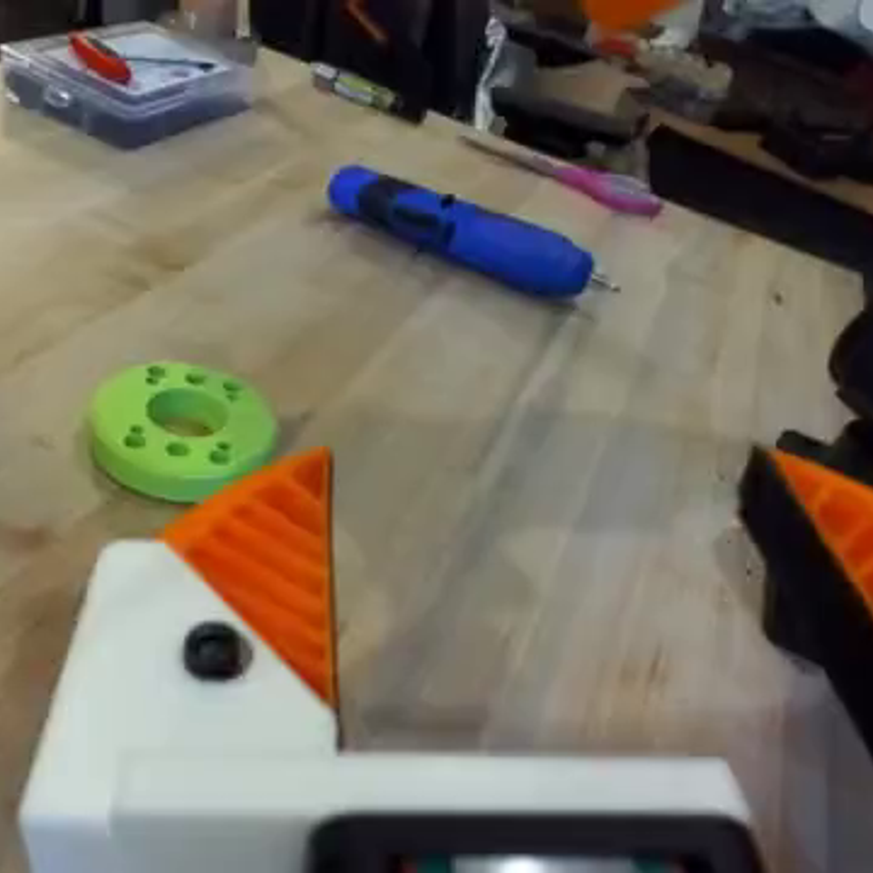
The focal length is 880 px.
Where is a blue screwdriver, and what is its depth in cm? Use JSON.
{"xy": [503, 246], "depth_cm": 63.8}
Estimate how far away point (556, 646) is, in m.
0.385
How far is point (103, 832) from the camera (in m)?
0.122
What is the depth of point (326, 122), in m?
0.858
